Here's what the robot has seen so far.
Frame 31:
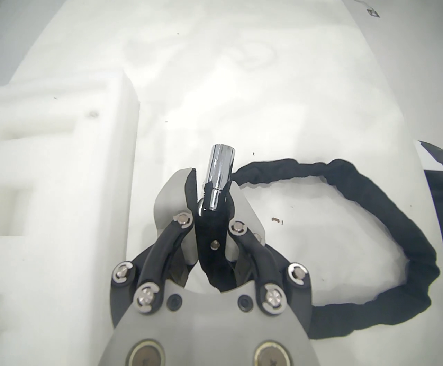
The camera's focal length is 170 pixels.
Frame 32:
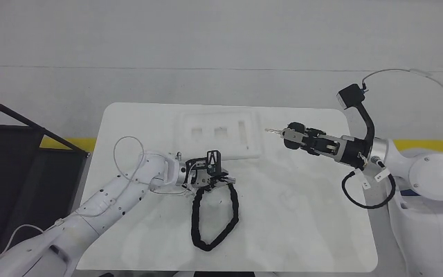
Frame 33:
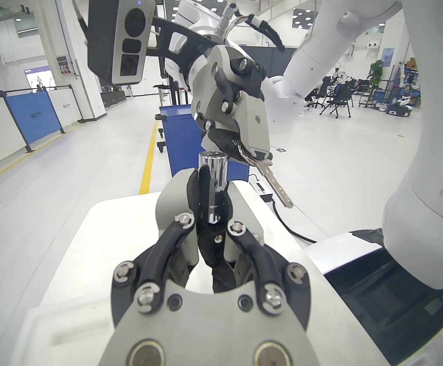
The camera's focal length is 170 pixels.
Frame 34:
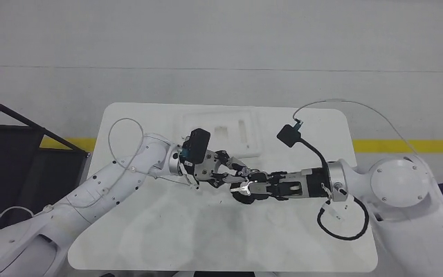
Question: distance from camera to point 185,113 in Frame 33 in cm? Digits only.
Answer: 105.5

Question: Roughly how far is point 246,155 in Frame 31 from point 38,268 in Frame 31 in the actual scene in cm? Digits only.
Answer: 21.0

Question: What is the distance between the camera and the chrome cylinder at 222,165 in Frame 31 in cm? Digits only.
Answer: 12.3

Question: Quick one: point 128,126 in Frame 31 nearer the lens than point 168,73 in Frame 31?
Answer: Yes.

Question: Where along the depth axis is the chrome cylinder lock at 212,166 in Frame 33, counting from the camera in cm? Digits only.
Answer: 11.8

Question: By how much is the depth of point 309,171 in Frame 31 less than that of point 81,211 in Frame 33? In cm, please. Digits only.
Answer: 133.5

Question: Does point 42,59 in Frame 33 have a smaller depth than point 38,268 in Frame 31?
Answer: No.

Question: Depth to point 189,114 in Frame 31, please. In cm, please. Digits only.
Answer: 20.4

